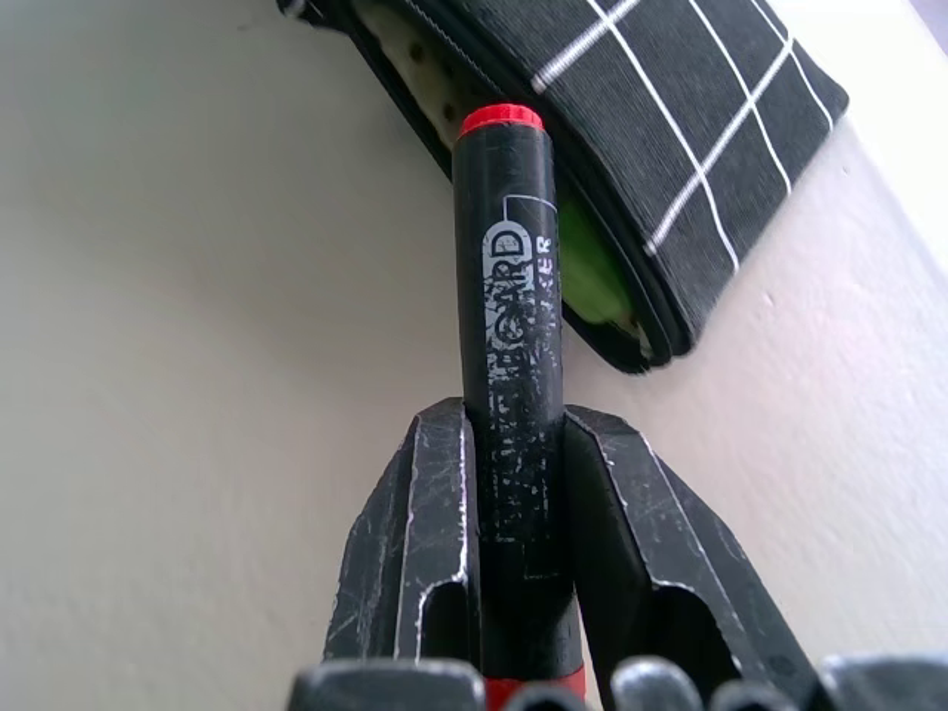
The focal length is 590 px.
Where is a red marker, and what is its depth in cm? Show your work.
Pixel: (510, 339)
Edges: (502, 104), (527, 677)
Apparent size = √((527 − 502)² + (677 − 104)²) = 574 px
Real size ≈ 8.8 cm
Distance from the camera = focal length × real size ÷ apparent size = 590 × 8.8 ÷ 574 = 9.0 cm
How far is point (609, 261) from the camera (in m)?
0.14
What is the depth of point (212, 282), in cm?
14.3
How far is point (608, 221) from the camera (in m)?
0.13
